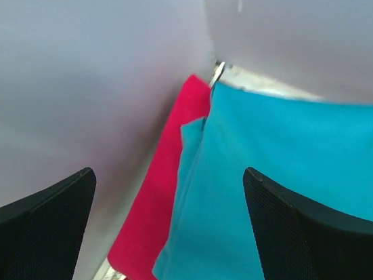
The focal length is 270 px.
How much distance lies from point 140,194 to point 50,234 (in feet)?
0.44

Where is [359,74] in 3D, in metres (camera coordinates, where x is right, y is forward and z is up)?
(0.166, 0.256, 0.063)

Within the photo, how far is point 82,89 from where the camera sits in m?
0.19

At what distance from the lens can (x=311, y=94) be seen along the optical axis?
0.32 m

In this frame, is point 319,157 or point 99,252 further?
point 99,252

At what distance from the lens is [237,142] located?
0.22 m

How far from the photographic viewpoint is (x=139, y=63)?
234mm

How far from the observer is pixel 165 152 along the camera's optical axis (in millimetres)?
236

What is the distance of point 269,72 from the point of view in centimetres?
32.8

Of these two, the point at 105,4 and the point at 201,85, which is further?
the point at 201,85

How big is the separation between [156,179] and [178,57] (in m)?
0.14

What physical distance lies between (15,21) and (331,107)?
234 millimetres

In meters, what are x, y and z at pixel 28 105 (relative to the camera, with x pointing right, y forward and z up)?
(-0.095, 0.156, 0.021)

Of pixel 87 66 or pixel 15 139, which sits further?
pixel 87 66

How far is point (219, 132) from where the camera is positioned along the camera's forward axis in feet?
0.72

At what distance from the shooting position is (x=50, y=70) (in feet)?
0.52

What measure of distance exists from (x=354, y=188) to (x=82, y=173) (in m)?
0.20
